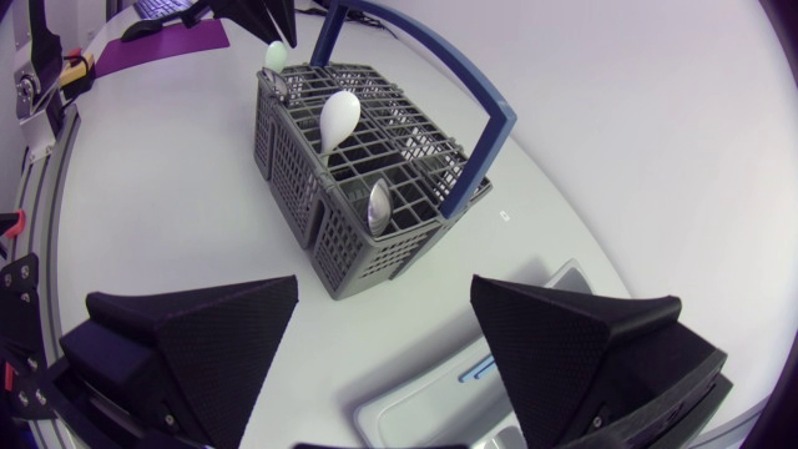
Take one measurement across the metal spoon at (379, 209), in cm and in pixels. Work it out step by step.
Actual size ~ 3.4 cm
Edges: (379, 178), (379, 235)
Size in pixels = 235 - 178 = 57 px
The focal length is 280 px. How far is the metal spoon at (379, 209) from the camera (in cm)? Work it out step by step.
Depth = focal length * actual size / size in pixels = 280 * 3.4 / 57 = 16.7 cm
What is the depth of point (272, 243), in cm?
26.9
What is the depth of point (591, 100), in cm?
47.1
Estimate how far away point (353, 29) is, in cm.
76.4
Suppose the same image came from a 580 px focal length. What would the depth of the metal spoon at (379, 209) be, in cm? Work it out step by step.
Depth = focal length * actual size / size in pixels = 580 * 3.4 / 57 = 34.6 cm
